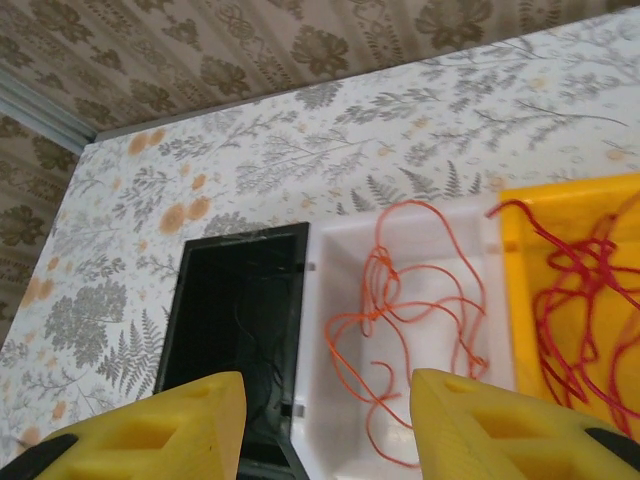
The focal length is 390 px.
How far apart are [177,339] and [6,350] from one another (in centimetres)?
41.2

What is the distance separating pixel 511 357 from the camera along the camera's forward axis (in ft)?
0.61

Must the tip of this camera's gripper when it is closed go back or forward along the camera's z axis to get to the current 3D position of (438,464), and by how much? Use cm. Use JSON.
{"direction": "back", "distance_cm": 2.0}

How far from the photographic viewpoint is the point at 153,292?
1.439 ft

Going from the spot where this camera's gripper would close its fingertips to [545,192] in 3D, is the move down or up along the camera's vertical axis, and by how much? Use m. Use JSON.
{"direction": "up", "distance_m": 0.061}

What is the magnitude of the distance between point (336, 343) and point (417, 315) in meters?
0.07

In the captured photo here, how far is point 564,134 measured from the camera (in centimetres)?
29.3

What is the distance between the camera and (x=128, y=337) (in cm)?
43.1

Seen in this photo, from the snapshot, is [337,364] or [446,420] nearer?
[446,420]

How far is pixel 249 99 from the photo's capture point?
524 mm

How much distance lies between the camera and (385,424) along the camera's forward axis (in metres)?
0.27

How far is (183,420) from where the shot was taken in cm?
6.9

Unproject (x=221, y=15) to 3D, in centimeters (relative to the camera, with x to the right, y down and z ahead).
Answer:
(-10.6, -23.4, 40.4)

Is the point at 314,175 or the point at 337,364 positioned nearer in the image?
the point at 337,364

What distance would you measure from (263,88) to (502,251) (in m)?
0.40

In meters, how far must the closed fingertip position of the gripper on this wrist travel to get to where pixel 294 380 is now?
0.15

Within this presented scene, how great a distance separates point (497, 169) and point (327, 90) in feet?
0.69

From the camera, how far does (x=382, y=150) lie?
14.39 inches

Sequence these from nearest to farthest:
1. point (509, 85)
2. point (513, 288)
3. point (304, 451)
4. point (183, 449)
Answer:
point (183, 449), point (513, 288), point (304, 451), point (509, 85)

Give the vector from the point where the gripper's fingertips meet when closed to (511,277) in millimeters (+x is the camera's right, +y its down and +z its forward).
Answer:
(96, -16, 107)

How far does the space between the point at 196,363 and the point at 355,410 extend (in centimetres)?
12.9

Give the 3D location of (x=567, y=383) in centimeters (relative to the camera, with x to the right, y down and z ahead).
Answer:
(14.0, 8.3, 22.2)

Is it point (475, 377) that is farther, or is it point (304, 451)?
point (475, 377)

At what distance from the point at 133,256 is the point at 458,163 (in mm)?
390

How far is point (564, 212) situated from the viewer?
8.34 inches

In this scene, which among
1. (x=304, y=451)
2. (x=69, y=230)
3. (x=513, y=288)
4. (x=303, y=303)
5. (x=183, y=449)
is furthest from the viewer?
(x=69, y=230)

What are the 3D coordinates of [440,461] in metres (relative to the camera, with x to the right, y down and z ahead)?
(0.022, 0.041, 0.072)
